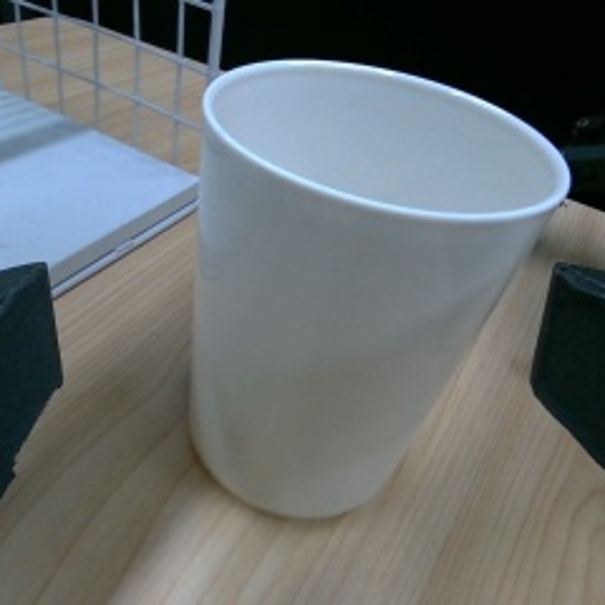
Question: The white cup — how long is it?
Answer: Around 11.2 centimeters

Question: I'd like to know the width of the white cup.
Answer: Around 6.3 centimeters

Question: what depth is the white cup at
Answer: Around 9.8 centimeters

